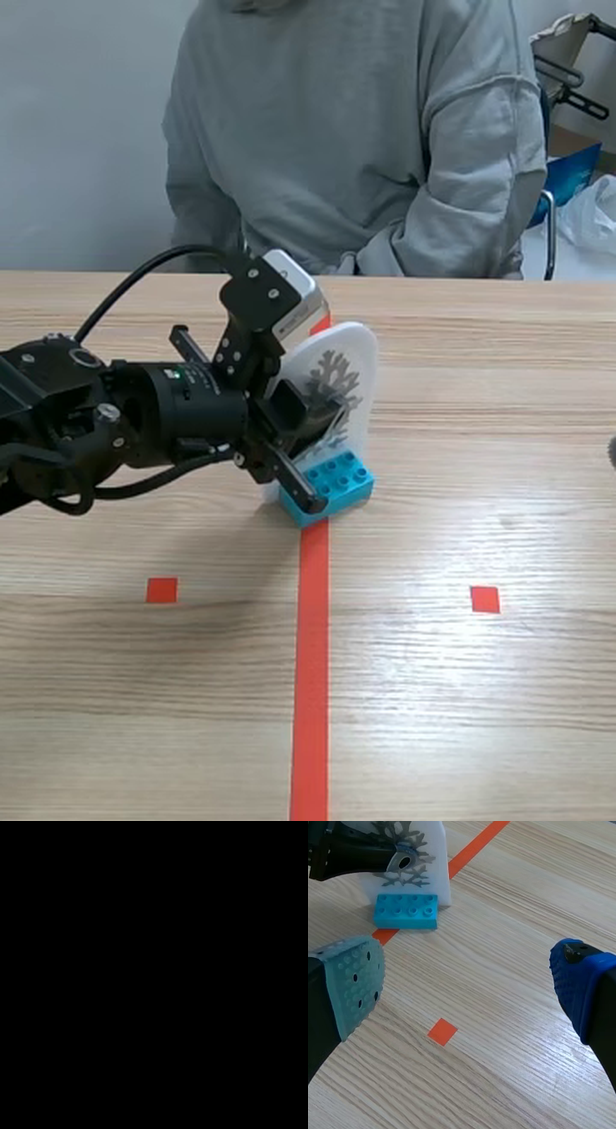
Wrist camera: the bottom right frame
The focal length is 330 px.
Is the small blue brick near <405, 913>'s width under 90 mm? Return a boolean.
True
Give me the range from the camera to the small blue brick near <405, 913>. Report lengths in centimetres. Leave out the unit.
34.1
